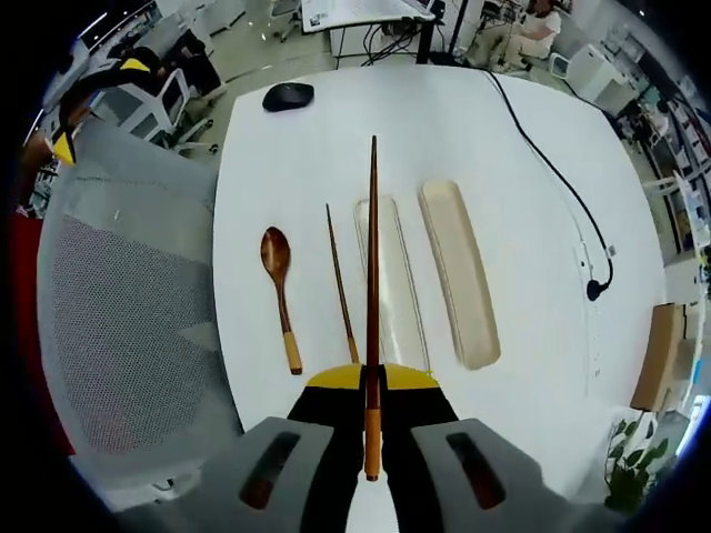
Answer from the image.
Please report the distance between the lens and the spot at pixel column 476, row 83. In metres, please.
0.369 m.
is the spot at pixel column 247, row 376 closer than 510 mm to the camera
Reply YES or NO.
YES.
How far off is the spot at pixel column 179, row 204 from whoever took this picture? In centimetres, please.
26.4 cm.
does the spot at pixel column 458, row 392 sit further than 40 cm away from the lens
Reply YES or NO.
NO.
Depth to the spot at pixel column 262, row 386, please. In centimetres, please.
25.5 cm.
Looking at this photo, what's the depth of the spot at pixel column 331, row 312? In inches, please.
10.9 in.
